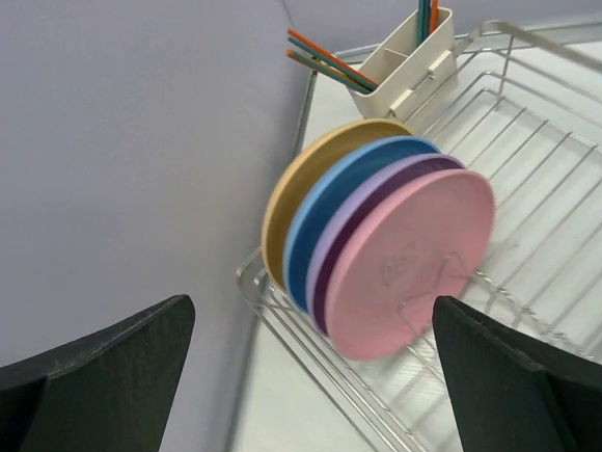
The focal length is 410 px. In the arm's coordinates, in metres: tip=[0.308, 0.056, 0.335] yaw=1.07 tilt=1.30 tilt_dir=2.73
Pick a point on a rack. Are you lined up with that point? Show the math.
Rack: at (581, 197)
Going straight down, the gripper lands at: (414, 384)
Offset right in the image ≈ 0.197 m
Offset up in the image ≈ 0.190 m
Image right, in the arm's axes = (cos(yaw), sin(yaw)) = (cos(1.07), sin(1.07)) = (0.480, 0.877)
Image up, in the arm's axes = (-sin(yaw), cos(yaw)) = (-0.877, 0.480)
Move = offset right × image right + offset up × image up = 0.197 × (0.480, 0.877) + 0.190 × (-0.877, 0.480) = (-0.072, 0.264) m
Target = tip + move = (0.308, 0.056) + (-0.072, 0.264) = (0.236, 0.320) m
Length of the move = √((-0.072)² + 0.264²) = 0.274 m
Lined up (within 0.02 m)? 0.274 ≥ 0.02, so no
